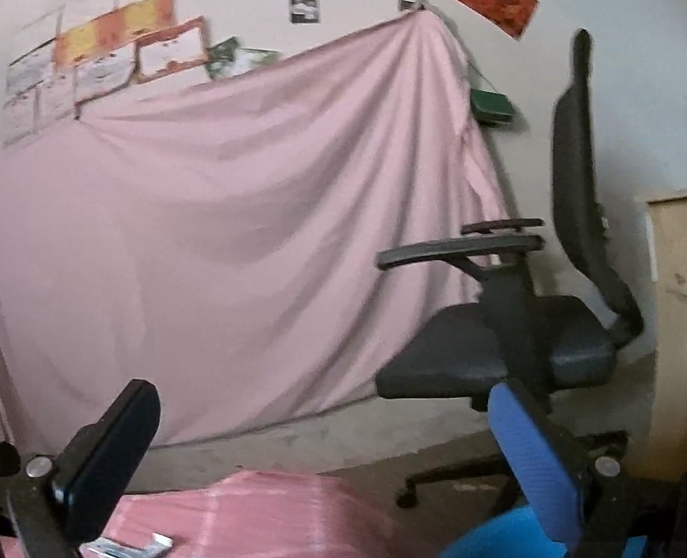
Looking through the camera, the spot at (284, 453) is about 115.3 centimetres away.
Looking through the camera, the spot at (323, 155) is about 106.9 centimetres away.
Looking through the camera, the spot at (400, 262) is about 50.7 centimetres away.
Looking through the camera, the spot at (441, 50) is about 105.0 centimetres away.
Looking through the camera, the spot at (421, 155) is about 108.9 centimetres away.
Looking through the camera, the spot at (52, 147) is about 99.5 centimetres away.
